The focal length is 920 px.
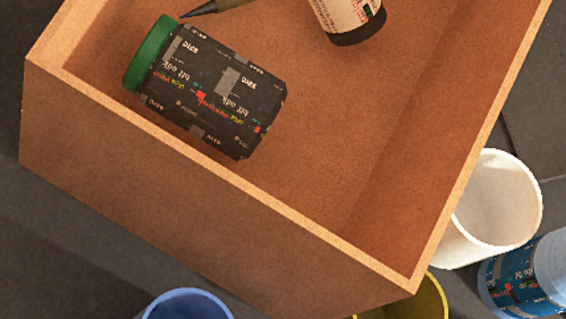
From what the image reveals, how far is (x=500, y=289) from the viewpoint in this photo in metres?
0.763

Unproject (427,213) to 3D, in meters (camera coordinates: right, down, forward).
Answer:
(0.088, 0.033, 0.580)

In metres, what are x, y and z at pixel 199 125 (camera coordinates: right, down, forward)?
(-0.065, -0.027, 0.707)

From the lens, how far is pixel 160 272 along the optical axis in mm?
719

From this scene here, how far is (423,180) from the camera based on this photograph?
2.069 feet

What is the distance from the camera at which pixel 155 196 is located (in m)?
0.612

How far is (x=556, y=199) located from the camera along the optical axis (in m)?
0.841

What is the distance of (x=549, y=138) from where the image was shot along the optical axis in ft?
2.778

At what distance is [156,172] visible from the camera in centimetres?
56.9

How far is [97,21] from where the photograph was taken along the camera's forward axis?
641 mm

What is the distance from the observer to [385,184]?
28.46 inches
